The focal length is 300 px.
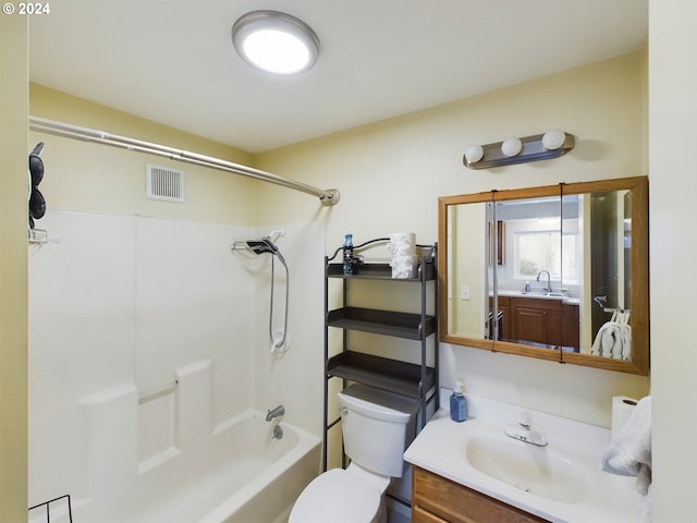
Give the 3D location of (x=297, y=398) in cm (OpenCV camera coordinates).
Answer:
(-38, 101, 223)

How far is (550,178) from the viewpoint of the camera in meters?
1.39

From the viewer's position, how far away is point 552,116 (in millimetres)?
1384

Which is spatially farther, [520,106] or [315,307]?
[315,307]

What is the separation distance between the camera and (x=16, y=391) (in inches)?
15.4

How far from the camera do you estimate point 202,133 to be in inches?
82.9

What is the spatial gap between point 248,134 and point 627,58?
2049 millimetres

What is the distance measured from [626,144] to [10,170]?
183cm

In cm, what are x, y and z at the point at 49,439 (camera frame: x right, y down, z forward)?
(-147, 88, 148)

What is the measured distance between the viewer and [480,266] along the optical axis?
1.54m

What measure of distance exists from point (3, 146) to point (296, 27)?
1.05 m

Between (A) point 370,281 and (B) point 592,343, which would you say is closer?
(B) point 592,343

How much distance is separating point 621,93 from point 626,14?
0.30m

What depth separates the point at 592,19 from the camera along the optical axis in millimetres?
1076

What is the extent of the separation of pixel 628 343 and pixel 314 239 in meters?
1.74

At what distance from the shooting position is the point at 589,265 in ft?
4.25

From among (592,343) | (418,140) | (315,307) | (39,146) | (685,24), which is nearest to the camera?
(685,24)

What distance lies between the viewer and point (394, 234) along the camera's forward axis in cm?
159

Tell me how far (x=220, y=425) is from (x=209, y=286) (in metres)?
1.05

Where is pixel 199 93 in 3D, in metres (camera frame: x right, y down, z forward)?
(-0.78, -0.88, 1.58)

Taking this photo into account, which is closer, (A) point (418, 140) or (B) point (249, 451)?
(A) point (418, 140)

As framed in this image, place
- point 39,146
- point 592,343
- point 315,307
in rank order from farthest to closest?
1. point 315,307
2. point 592,343
3. point 39,146

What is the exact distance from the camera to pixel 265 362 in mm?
2436
